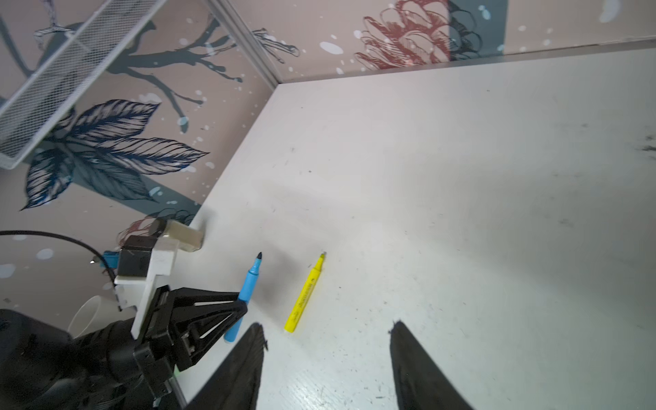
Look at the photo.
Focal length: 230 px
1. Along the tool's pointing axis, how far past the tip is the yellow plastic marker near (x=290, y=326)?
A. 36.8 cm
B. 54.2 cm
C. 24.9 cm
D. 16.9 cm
D. 16.9 cm
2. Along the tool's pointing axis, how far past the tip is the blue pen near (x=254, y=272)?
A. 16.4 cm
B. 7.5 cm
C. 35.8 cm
A. 16.4 cm
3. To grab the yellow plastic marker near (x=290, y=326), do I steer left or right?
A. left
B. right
A. left
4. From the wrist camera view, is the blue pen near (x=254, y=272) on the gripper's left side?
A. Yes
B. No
A. Yes
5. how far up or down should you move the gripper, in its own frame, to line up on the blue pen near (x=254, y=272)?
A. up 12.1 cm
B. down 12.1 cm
B. down 12.1 cm
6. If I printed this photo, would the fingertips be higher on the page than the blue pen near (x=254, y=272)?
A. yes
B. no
B. no
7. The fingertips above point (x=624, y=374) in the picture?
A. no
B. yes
B. yes
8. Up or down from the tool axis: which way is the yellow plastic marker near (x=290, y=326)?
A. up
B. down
B. down
